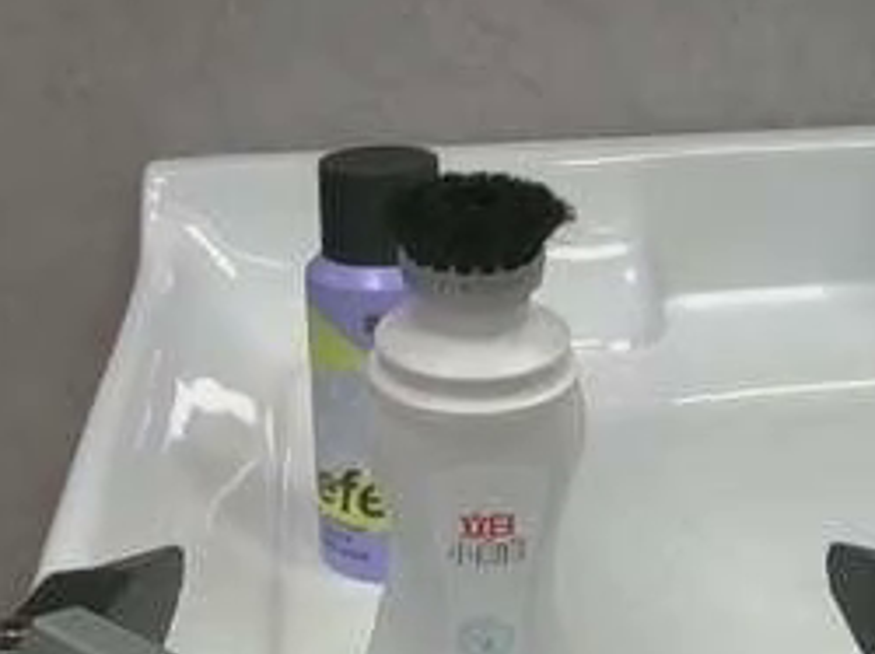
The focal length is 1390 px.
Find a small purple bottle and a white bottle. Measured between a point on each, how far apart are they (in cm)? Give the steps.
Small purple bottle: at (355, 288), depth ≈ 36.8 cm
White bottle: at (474, 368), depth ≈ 24.1 cm
Difference across the image ≈ 3.0 cm
Depth difference = 36.8 − 24.1 = 12.7 cm
Total distance = √(difference across the image² + depth difference²) = √(3.0² + 12.7²) = 13.0 cm
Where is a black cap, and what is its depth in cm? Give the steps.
Location: (355, 218)
Edge pixels: (378, 148), (378, 264)
Size in pixels = 264 − 148 = 116 px
Real size ≈ 3.2 cm
Distance from the camera = focal length × real size ÷ size in pixels = 1390 × 3.2 ÷ 116 = 38.3 cm
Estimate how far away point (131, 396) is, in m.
0.43
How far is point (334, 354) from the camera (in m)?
0.38
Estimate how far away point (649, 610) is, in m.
0.50
